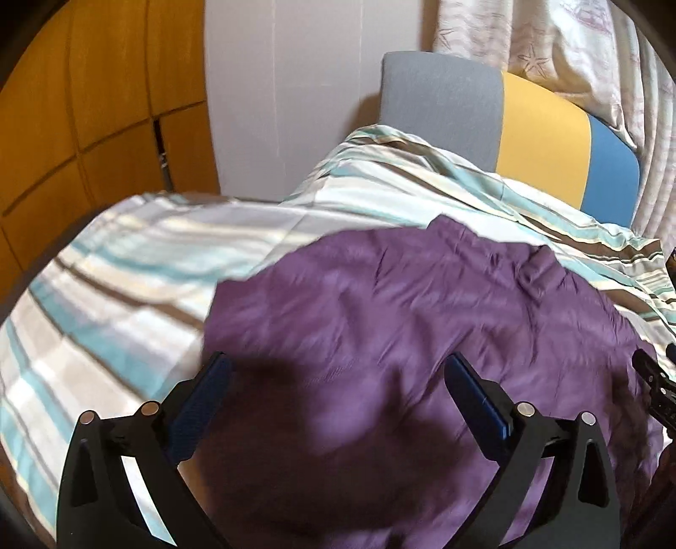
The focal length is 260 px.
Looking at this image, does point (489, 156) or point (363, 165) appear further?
point (489, 156)

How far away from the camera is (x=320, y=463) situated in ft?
0.355

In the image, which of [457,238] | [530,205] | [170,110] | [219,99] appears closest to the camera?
[457,238]

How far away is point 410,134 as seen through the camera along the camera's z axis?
0.617 meters

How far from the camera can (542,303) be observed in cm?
19.8

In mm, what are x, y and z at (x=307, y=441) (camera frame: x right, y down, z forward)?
(-16, 82, 116)

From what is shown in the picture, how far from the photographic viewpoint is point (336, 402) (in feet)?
0.425

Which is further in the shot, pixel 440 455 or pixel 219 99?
pixel 219 99

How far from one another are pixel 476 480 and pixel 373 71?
113.8 cm

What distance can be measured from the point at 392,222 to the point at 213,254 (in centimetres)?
21.3

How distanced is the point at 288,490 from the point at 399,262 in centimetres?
18.0

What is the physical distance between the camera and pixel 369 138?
61.7 cm

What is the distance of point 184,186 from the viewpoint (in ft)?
3.425

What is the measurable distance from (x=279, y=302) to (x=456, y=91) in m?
0.755

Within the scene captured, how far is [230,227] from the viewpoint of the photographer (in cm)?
28.9

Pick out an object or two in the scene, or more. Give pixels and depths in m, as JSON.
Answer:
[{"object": "striped bedsheet", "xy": [127, 287], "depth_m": 0.222}, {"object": "purple quilted puffer jacket", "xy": [402, 321], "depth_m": 0.172}]

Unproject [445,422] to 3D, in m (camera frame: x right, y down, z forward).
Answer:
(0.062, 0.081, 0.126)

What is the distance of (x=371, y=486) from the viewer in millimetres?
101
